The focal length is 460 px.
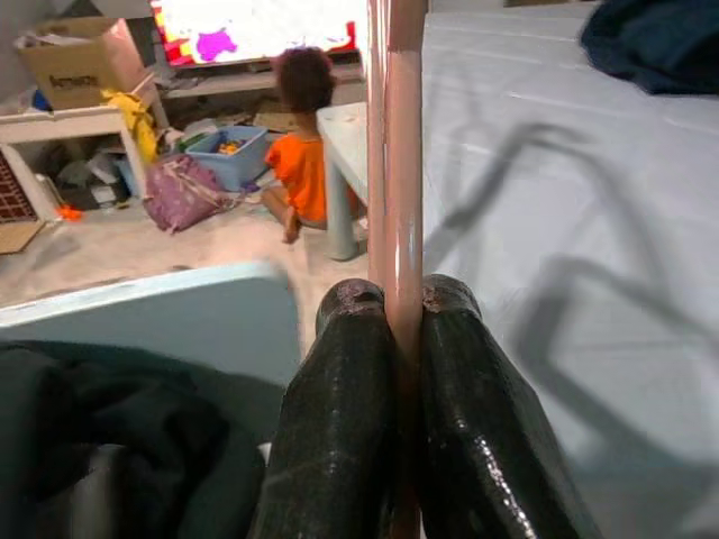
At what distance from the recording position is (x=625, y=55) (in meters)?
0.348

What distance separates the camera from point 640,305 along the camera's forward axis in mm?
151

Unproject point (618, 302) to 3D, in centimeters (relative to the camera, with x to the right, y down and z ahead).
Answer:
(8.6, 1.1, 15.4)

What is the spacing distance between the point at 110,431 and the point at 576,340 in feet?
0.793

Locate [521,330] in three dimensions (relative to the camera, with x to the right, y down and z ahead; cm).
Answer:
(5.1, 2.0, 14.6)

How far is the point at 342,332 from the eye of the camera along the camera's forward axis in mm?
71

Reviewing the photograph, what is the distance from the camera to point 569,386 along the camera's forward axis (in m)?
0.129

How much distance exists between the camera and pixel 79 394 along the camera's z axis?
10.19 inches

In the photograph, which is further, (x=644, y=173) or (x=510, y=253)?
(x=644, y=173)

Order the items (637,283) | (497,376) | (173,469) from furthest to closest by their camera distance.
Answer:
(173,469)
(637,283)
(497,376)

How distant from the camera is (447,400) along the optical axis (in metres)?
0.063

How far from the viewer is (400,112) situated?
8.8cm

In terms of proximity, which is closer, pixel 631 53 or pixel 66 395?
pixel 66 395

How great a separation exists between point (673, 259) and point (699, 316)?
0.031 metres

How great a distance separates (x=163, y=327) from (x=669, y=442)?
332mm

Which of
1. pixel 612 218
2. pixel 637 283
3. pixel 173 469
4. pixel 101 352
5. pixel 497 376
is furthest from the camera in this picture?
pixel 101 352

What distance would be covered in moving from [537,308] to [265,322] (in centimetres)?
27.4

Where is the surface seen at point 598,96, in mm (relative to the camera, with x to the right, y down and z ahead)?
(167, -123, 322)

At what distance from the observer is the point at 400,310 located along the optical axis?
7.9 centimetres

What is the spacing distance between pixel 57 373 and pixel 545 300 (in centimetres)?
25.8

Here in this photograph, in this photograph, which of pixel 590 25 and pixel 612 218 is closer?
pixel 612 218

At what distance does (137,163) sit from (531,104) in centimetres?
156.6

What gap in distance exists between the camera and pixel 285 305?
0.383m
